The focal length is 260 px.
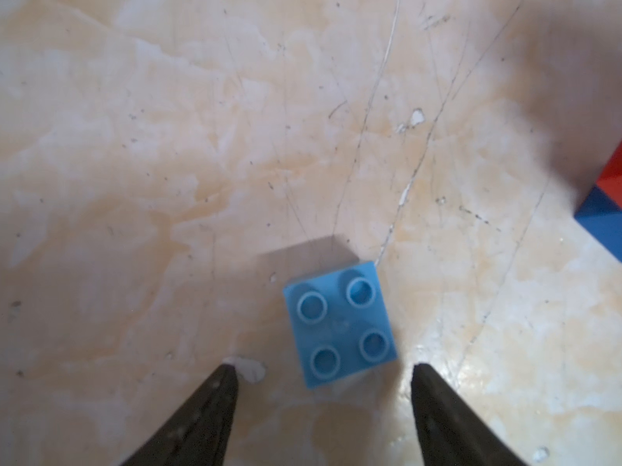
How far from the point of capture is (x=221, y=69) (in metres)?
0.108

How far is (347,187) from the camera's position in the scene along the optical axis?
10.8 centimetres

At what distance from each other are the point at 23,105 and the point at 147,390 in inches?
4.33

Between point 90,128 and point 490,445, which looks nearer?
point 490,445

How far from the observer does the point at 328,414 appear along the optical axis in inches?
4.01

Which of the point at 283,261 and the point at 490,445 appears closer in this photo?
the point at 490,445

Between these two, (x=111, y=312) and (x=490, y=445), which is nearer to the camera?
(x=490, y=445)

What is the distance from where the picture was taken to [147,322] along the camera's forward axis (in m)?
0.101

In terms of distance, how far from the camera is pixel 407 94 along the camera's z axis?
111 mm

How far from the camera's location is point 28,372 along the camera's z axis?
98 mm

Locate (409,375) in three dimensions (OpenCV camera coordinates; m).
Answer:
(0.040, 0.054, 0.104)

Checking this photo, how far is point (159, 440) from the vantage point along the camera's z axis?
0.064m

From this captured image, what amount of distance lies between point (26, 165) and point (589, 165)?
0.235 metres

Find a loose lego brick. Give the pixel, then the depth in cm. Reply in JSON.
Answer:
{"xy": [339, 325], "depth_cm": 8.4}

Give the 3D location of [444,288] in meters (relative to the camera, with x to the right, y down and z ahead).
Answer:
(0.056, 0.022, 0.107)

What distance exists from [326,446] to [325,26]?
0.160 metres

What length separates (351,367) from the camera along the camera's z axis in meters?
0.084

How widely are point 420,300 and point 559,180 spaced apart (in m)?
0.084
